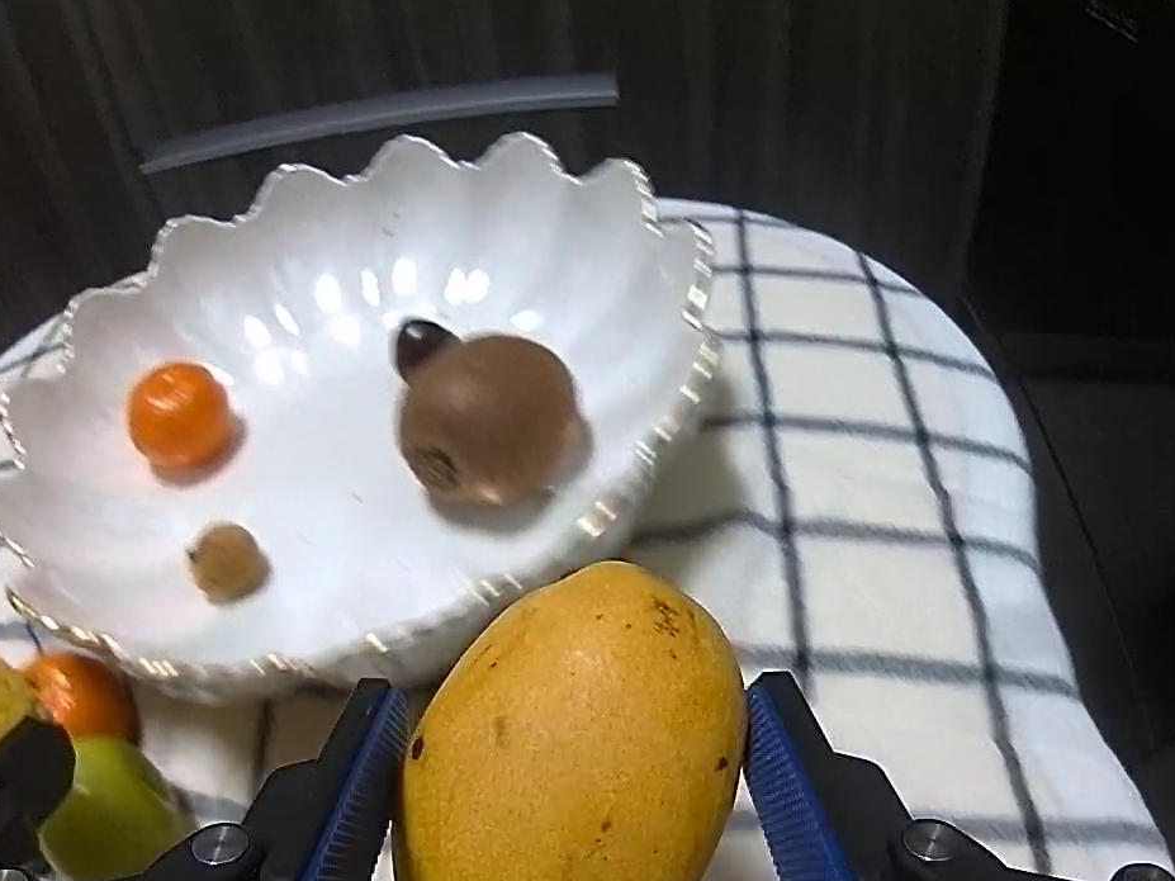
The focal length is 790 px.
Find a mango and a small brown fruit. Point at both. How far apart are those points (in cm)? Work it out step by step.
Mango: pixel (571, 766), depth ~ 9.8 cm
Small brown fruit: pixel (493, 417), depth ~ 24.8 cm
Gap across the image ~ 6.4 cm
Depth gap = 24.8 - 9.8 = 15.0 cm
Straight-line distance = sqrt(gap across the image**2 + depth gap**2) = sqrt(6.4**2 + 15.0**2) = 16.3 cm
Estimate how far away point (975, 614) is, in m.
0.234
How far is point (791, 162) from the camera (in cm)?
78.7
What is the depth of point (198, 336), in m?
0.346
